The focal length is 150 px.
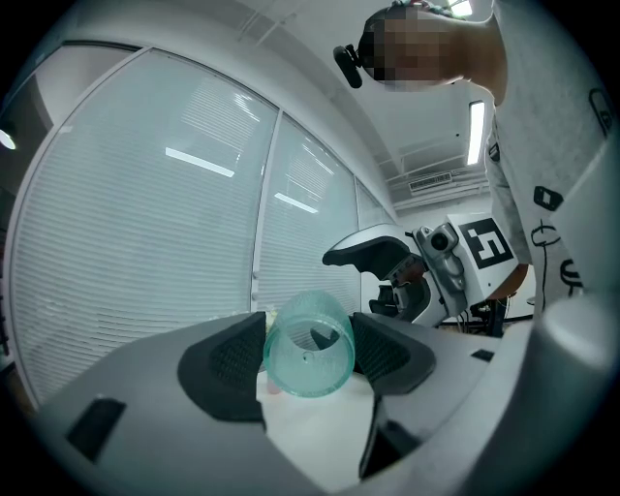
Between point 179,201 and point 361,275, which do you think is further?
point 361,275

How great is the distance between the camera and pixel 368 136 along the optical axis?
2.185 m

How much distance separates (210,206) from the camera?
1.781 ft

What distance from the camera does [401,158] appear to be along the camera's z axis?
2411 millimetres

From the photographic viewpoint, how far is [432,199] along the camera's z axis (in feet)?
8.633

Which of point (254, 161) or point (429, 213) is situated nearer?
point (254, 161)

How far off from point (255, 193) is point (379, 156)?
9.958ft

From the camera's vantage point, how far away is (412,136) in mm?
1886

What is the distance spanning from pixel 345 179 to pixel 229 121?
1.223m

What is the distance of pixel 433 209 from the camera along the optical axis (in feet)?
9.508

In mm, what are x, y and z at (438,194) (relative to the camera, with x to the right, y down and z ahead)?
(2787, -1158, 2449)

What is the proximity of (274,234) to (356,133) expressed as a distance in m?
2.621

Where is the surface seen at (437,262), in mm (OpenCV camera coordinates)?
(137, 16, 127)

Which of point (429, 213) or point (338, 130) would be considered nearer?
point (338, 130)

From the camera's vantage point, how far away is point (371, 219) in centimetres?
190.7

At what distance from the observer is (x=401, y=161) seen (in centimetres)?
247.4

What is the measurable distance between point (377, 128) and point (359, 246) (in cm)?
280.4
